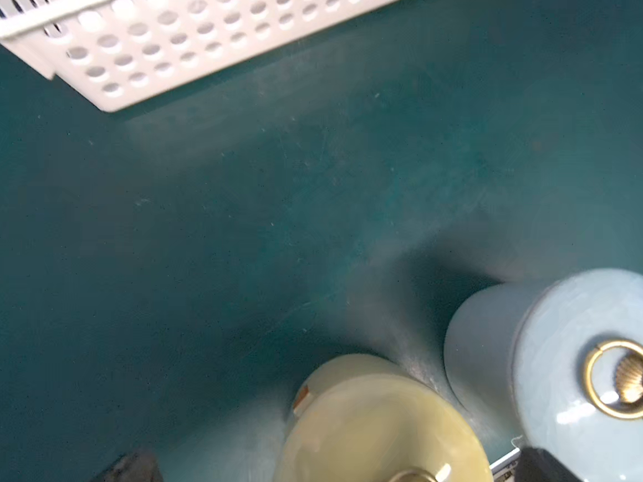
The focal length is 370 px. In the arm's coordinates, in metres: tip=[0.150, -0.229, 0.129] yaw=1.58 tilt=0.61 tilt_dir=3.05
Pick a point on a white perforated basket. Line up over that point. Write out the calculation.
White perforated basket: pixel (129, 8)
Spot straight below the gripper: (333, 423)
Gap right in the image: about -0.086 m
Gap up in the image: about 0.155 m
Image right, in the arm's axes = (cos(yaw), sin(yaw)) = (cos(1.58), sin(1.58)) = (-0.009, 1.000)
Image up, in the arm's axes = (-sin(yaw), cos(yaw)) = (-1.000, -0.009)
Move = gap right * image right + gap up * image up = -0.086 * (-0.009, 1.000) + 0.155 * (-1.000, -0.009) = (-0.154, -0.087) m
Target = tip + move = (0.150, -0.229) + (-0.154, -0.087) = (-0.004, -0.316) m
Distance to move = sqrt((-0.154)^2 + (-0.087)^2) = 0.177 m
Lined up before the move (within 0.02 m)? 0.177 >= 0.02, so no
